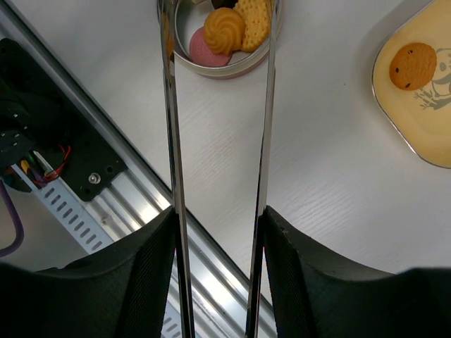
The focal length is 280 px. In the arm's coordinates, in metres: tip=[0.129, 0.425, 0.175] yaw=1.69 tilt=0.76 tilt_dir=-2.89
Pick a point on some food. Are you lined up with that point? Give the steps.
Food: pixel (414, 63)
Where the gripper would land if it went straight down: (237, 171)
Gap right in the picture ≈ 0.166 m
Gap up in the picture ≈ 0.110 m
Picture right, in the arm's axes = (cos(yaw), sin(yaw)) = (cos(1.69), sin(1.69)) = (-0.119, 0.993)
Picture up, in the arm's axes = (-sin(yaw), cos(yaw)) = (-0.993, -0.119)
Move = gap right * picture right + gap up * picture up = 0.166 * (-0.119, 0.993) + 0.110 * (-0.993, -0.119) = (-0.129, 0.152) m
Target = tip + move = (0.129, 0.425) + (-0.129, 0.152) = (0.000, 0.577) m
Distance to move = sqrt((-0.129)^2 + 0.152^2) = 0.199 m
Lined up (within 0.02 m)? 0.199 >= 0.02, so no
